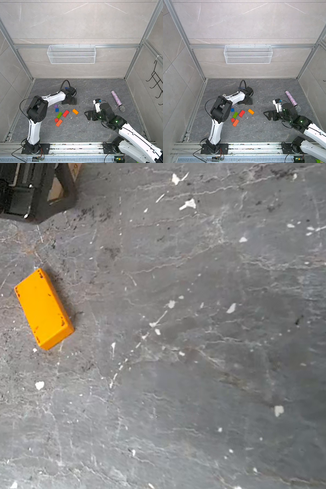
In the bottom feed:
Q1. Depth reading at pixel 314,274, in m? Return JSON.
A1. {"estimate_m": 0.262}

Q2. How far away from the viewer does pixel 132,272 sit, in m? Return JSON.
A2. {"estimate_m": 0.287}

Q3. From where this photo was taken, how far away is pixel 201,427, in m? Return JSON.
A3. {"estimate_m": 0.250}

Q4. Distance of pixel 51,397 from the lens, in m? Return JSON.
A4. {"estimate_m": 0.273}

Q5. What distance separates pixel 296,480 from the camera, in m? Return JSON.
A5. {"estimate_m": 0.235}

Q6. Tell me the distance between pixel 8,411 and pixel 21,300. Use m. Return JSON.
A6. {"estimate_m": 0.085}

Q7. what is distance of pixel 8,411 to the camera
Use m. Return JSON.
A7. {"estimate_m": 0.276}

Q8. Range to pixel 21,300, in m? Return JSON.
A8. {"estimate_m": 0.285}

